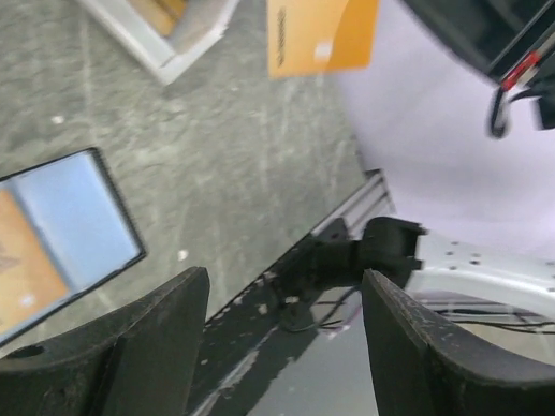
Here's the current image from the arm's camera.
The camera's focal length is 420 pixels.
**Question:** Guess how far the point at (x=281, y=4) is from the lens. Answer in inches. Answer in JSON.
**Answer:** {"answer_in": 7.2}

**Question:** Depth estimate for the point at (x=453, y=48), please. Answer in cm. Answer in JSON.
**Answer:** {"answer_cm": 21.0}

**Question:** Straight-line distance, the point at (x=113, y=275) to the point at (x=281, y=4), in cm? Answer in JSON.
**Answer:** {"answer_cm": 25.8}

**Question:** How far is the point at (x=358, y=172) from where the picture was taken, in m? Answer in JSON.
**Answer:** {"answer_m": 0.739}

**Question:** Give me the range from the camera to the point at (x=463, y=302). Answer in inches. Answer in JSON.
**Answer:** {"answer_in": 28.3}

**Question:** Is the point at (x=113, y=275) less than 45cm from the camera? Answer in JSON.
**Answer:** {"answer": true}

